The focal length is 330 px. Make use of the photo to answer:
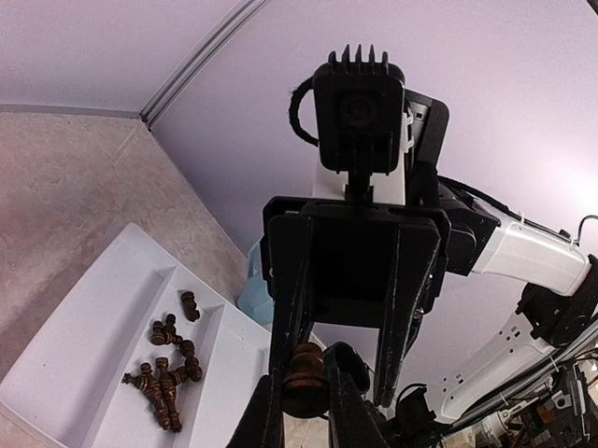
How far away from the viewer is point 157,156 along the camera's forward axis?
1.891 feet

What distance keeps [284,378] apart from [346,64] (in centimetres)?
10.9

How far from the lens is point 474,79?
0.511 m

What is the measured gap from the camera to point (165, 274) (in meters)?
0.392

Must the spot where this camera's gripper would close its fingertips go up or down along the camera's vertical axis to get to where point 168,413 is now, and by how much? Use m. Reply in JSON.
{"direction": "down", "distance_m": 0.131}

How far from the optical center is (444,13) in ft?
1.628

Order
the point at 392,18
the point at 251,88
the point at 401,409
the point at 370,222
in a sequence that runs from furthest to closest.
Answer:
the point at 251,88
the point at 392,18
the point at 401,409
the point at 370,222

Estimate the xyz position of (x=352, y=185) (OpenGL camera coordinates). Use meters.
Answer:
(0.026, 0.019, -0.162)

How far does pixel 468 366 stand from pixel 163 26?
737 millimetres

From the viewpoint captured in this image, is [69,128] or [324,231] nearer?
[324,231]

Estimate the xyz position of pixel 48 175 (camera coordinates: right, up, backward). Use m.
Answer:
(-0.316, 0.061, -0.328)

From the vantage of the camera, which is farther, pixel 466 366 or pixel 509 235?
pixel 466 366

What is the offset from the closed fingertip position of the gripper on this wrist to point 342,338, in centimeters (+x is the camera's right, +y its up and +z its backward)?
(9.0, -19.6, -58.8)

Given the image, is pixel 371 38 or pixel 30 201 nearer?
pixel 30 201

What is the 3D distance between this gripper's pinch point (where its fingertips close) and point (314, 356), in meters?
0.012

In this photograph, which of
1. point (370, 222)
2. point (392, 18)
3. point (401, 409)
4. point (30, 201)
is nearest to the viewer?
point (370, 222)

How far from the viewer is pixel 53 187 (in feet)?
1.071

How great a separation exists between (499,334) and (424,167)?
0.319m

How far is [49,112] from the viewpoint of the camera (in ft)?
1.294

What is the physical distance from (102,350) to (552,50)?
2.762 ft

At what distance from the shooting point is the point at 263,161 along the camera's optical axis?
0.645 m

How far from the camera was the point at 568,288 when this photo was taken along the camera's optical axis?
0.288 m

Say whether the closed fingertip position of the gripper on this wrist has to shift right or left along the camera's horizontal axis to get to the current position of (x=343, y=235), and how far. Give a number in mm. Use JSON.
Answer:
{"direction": "right", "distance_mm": 19}

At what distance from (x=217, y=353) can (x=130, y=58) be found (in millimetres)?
507

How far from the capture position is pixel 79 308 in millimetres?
269

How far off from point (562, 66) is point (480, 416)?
78.3 cm

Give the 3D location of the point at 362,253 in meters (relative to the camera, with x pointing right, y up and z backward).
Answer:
(0.029, -0.014, -0.155)
